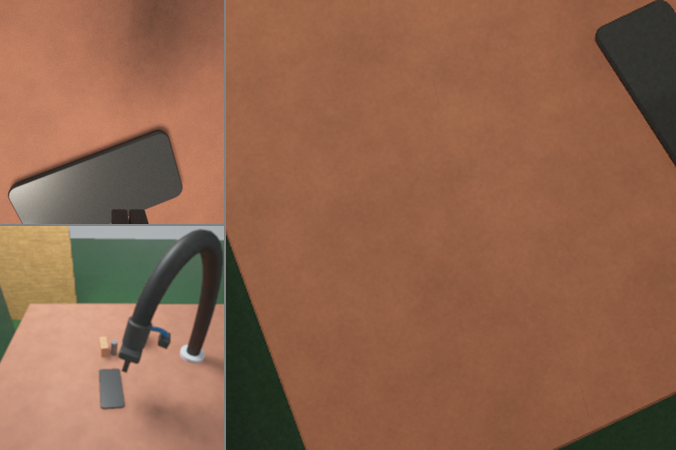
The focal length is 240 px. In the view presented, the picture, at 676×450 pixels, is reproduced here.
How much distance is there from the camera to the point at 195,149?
0.802ft

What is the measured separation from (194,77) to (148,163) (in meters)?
0.09

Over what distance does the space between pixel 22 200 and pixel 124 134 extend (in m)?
0.11

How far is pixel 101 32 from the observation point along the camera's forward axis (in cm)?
20.0

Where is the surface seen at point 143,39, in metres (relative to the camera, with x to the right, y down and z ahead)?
(0.027, -0.063, 0.207)

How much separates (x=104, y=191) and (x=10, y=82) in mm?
132

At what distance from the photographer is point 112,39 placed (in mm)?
203

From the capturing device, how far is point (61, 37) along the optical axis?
19.6 centimetres

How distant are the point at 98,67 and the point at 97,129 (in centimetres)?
5.7

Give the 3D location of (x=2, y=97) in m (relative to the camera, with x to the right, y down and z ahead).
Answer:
(-0.092, -0.012, 0.200)

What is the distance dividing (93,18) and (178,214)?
21.9cm

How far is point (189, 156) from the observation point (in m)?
0.24

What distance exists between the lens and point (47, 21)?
19.1cm

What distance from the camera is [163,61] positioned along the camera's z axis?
215 mm

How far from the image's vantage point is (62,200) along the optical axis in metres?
0.22

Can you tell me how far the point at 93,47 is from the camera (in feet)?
0.66

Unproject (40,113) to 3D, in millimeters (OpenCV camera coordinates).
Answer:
(-63, 1, 208)
